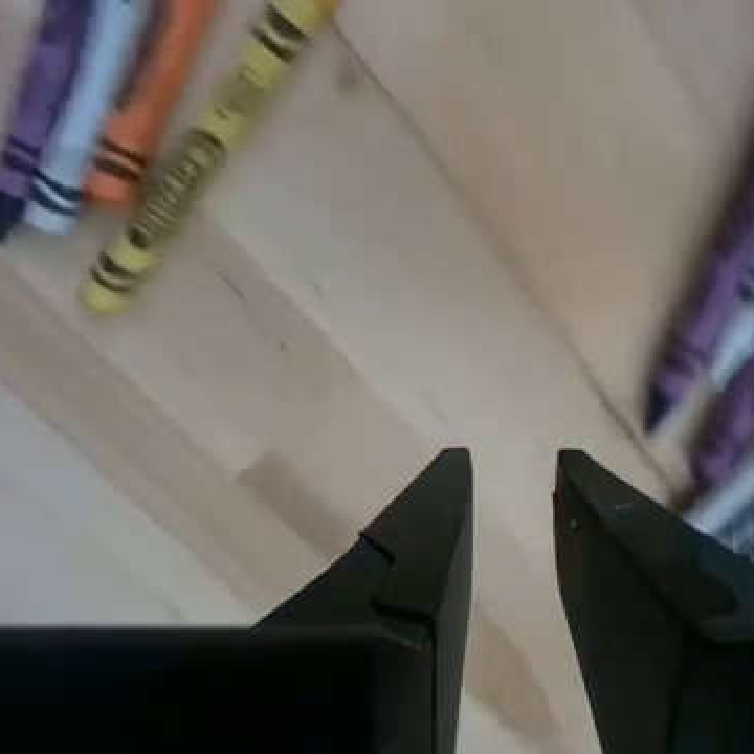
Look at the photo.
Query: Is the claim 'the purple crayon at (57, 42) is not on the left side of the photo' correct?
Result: no
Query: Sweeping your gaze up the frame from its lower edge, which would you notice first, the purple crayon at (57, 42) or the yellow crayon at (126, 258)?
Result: the yellow crayon
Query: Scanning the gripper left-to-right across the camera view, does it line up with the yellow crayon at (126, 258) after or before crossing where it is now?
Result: before
